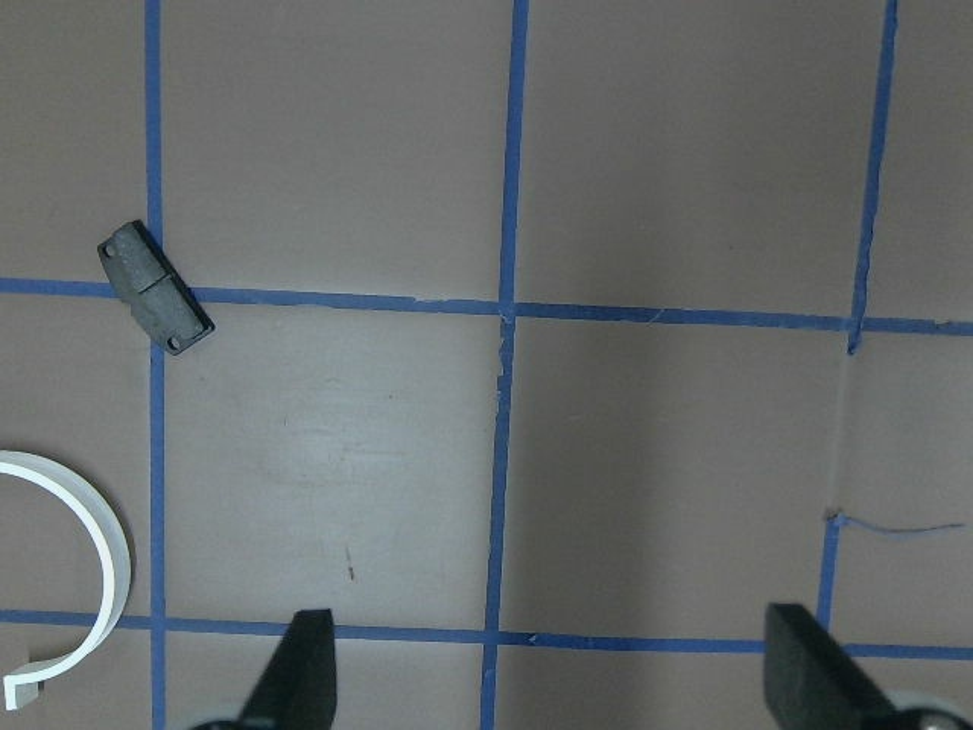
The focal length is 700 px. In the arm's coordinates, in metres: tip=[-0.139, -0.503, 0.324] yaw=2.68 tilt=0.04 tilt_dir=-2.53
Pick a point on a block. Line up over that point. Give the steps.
Block: pixel (154, 286)
Spot straight below the gripper: (504, 411)
Error right in the image: about -0.232 m
Error up in the image: about 0.092 m
Image right, in the arm's axes = (cos(yaw), sin(yaw)) = (cos(2.68), sin(2.68)) = (-0.895, 0.445)
Image up, in the arm's axes = (-sin(yaw), cos(yaw)) = (-0.445, -0.895)
Move = error right * image right + error up * image up = -0.232 * (-0.895, 0.445) + 0.092 * (-0.445, -0.895) = (0.167, -0.186) m
Target = tip + move = (-0.139, -0.503) + (0.167, -0.186) = (0.028, -0.689) m
Distance to move = sqrt(0.167^2 + (-0.186)^2) = 0.250 m
Lined up before moving (within 0.02 m)? 0.250 >= 0.02, so no
